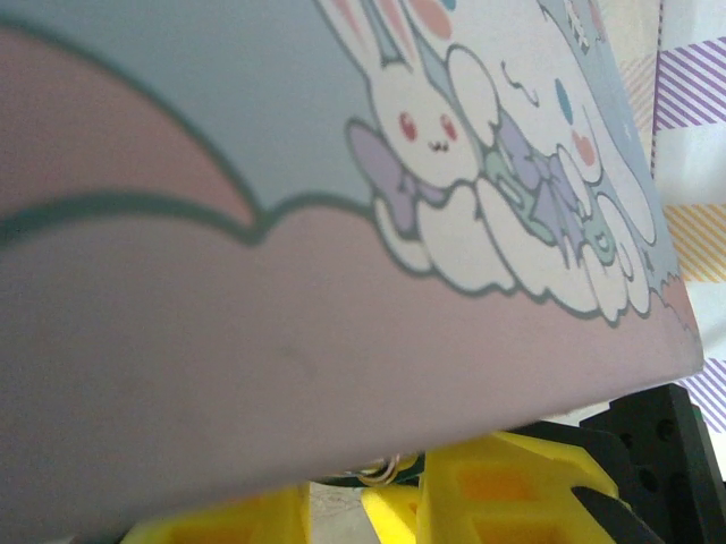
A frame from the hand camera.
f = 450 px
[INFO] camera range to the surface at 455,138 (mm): 67
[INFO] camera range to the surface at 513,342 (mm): 67
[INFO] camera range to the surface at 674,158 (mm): 509
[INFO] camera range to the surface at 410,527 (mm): 112
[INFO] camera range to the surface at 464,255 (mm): 63
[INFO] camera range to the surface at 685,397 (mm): 140
